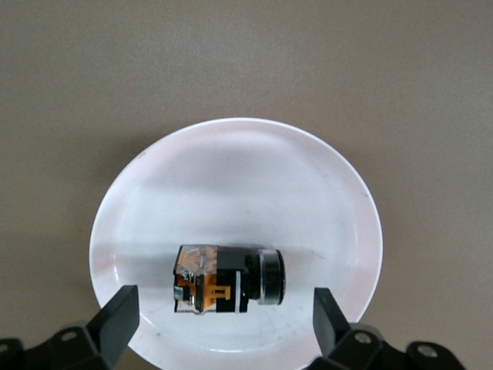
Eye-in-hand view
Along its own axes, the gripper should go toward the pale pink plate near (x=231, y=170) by 0 centimeters right and 7 centimeters up.
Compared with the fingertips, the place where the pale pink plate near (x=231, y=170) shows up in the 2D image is higher.
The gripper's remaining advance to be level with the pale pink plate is 3 centimeters.
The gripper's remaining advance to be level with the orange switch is 1 centimeter.
